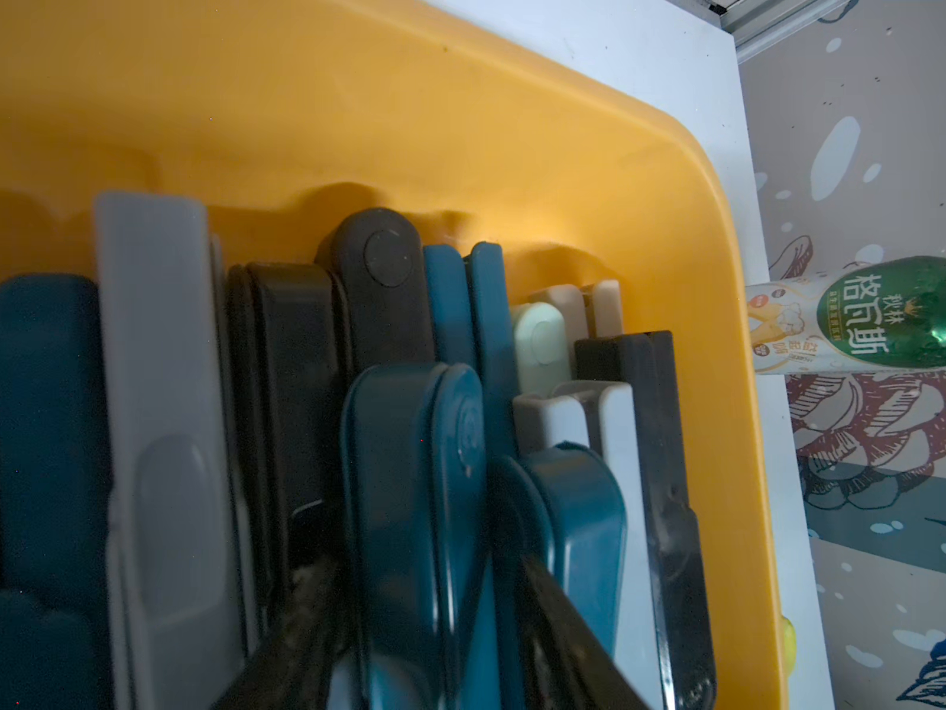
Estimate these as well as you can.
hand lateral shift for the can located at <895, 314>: right 0.27 meters
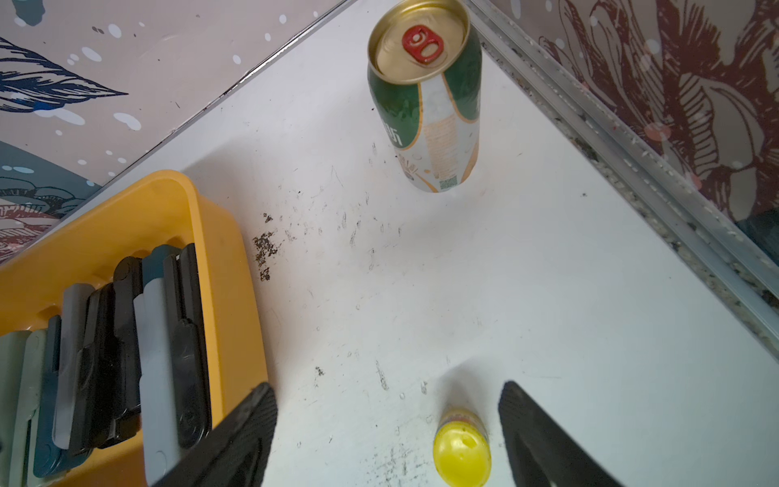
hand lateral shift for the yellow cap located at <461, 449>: right 0.04 meters
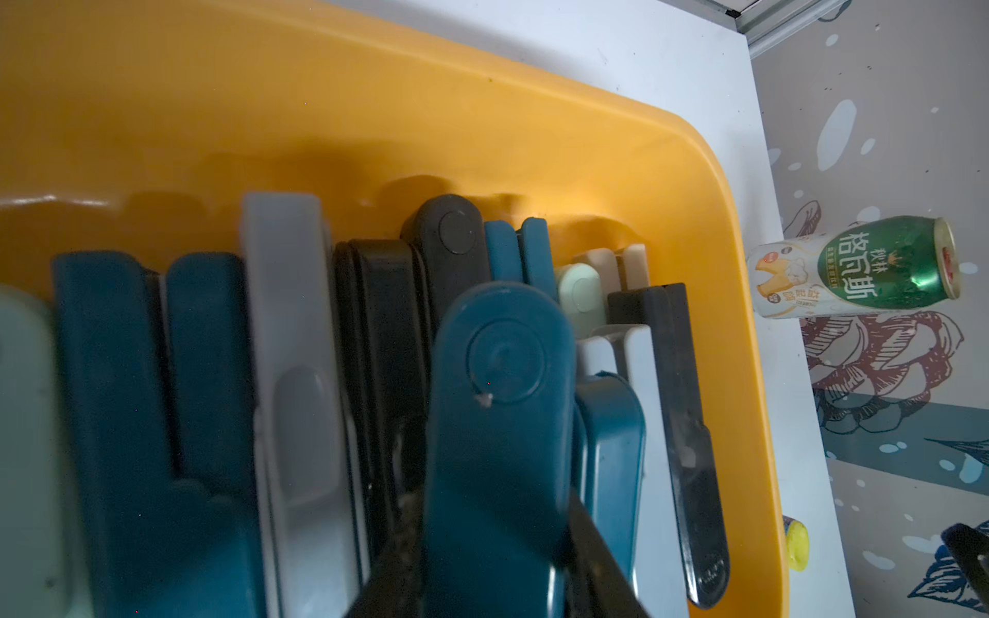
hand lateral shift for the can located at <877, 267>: right 0.27 meters
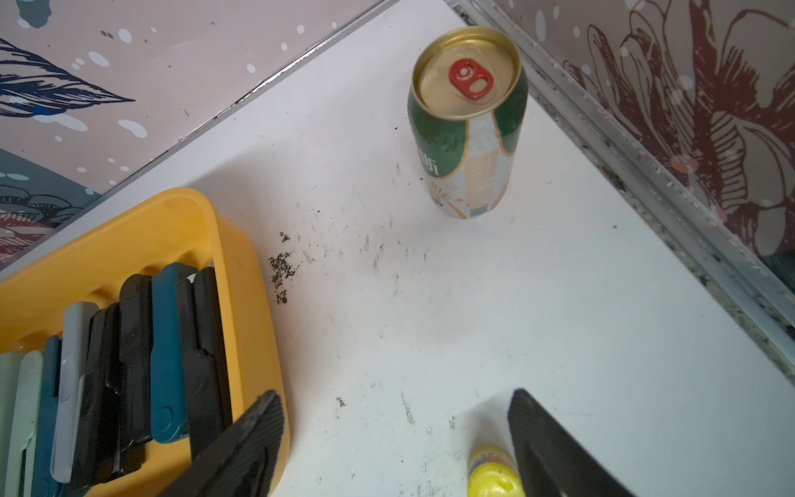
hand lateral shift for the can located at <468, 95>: right 0.03 meters
